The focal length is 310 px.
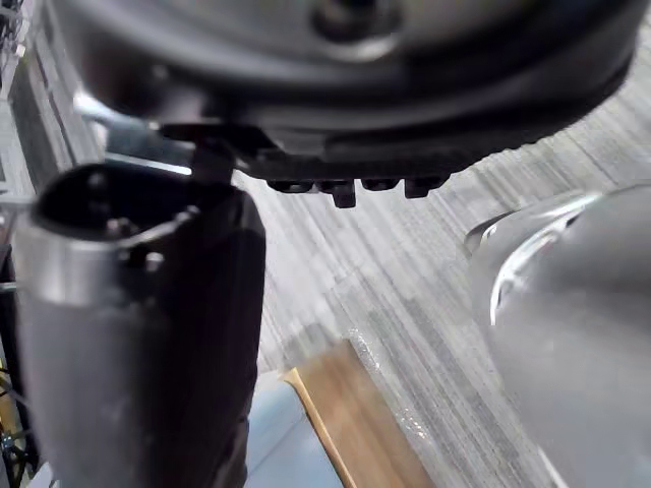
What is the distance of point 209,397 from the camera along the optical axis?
0.207 ft

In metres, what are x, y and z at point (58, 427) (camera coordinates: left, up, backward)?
(0.041, -0.026, -0.044)

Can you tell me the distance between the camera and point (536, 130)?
60 millimetres

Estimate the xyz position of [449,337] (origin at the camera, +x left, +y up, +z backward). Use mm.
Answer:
(-262, -191, -684)

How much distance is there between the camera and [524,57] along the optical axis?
40 millimetres

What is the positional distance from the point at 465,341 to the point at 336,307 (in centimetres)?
33.0

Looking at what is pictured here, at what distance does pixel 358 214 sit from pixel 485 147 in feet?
2.347

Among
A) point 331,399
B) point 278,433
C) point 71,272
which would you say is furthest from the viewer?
point 331,399

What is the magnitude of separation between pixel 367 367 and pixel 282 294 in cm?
33.2

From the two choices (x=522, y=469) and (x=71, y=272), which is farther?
(x=522, y=469)

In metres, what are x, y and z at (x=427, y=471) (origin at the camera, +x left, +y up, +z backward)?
(-0.231, -0.530, -0.737)

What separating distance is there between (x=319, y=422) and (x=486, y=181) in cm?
58.1

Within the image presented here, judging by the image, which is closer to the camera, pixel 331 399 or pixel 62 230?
pixel 62 230

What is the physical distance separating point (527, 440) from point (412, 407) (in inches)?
9.45

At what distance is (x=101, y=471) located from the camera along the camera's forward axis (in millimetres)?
48

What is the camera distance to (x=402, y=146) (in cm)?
6.2

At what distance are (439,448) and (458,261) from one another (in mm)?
449

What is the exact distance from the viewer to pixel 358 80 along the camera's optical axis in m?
0.048

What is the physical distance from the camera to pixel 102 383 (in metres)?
0.046

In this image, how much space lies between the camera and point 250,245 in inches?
2.60

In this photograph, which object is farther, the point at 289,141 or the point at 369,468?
the point at 369,468

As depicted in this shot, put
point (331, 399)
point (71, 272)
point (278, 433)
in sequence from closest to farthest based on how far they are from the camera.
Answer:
1. point (71, 272)
2. point (278, 433)
3. point (331, 399)

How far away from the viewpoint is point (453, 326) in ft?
2.222
